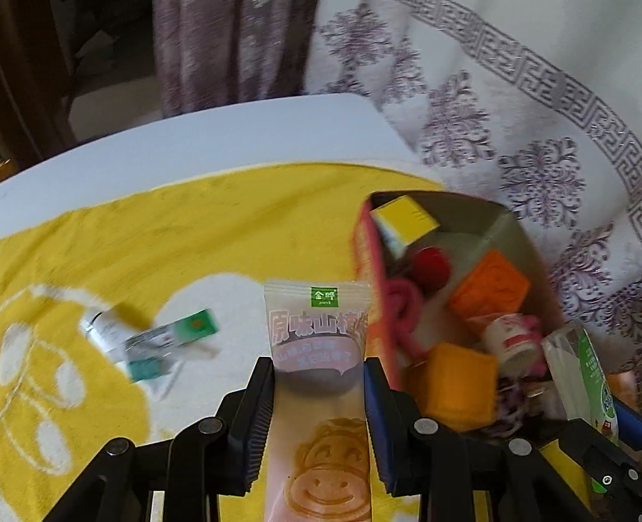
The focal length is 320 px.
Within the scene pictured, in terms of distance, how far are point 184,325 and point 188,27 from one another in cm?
49.3

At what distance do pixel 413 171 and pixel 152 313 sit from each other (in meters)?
0.345

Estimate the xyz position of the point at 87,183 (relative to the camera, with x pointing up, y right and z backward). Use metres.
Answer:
(0.112, -0.316, -0.335)

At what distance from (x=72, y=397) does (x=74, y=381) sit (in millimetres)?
14

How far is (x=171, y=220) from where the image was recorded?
309mm

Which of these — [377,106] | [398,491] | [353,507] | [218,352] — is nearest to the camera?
[398,491]

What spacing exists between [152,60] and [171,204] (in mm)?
2506

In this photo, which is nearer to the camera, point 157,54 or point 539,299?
point 539,299

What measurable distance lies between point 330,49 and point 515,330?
54.5 centimetres

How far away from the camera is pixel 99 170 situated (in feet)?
1.149

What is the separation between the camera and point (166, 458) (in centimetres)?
6.5

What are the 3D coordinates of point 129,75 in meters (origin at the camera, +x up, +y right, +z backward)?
(1.428, -1.422, -1.759)

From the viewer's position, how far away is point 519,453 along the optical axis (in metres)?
0.057

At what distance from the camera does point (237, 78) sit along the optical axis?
54.1cm

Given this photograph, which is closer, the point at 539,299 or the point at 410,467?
the point at 410,467

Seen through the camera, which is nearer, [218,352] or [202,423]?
[202,423]

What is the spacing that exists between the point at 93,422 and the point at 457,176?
48.5 centimetres

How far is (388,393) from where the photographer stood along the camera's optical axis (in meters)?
0.092

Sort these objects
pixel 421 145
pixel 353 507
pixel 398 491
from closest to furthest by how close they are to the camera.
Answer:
pixel 398 491 < pixel 353 507 < pixel 421 145

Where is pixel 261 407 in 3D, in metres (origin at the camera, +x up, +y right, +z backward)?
(-0.047, -0.019, -0.092)

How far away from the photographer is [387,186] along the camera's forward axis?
0.369 m

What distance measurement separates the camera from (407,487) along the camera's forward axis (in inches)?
2.42

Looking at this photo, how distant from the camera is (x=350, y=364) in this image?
0.111m
